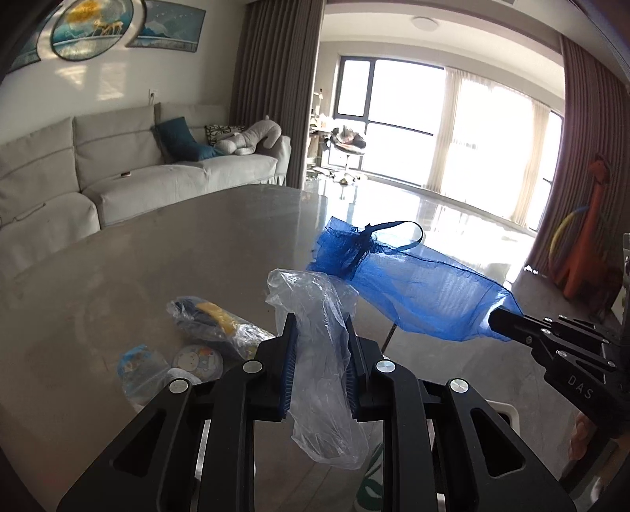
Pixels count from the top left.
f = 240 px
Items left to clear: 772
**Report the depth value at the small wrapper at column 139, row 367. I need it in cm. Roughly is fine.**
17 centimeters

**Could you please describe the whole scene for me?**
A bright living room has a light-coloured sofa with cushions along the left, pictures on the wall above it, and large windows with curtains at the back. In the foreground, a black gripper holds crumpled clear plastic above a glossy grey-brown table where a few other plastic-wrapped items lie. On the right, another black gripper holds a sheer blue bag, and an orange animal-shaped figure stands near the curtain.

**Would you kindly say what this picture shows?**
Black gripper jaws hold a piece of clear plastic over a shiny table, while another gripper beside them holds a sheer blue bag, in a bright living room.

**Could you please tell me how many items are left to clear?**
772 items

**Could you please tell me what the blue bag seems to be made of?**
It seems to be made of a thin, sheer mesh fabric.

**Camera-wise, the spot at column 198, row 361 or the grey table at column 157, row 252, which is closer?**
The spot at column 198, row 361

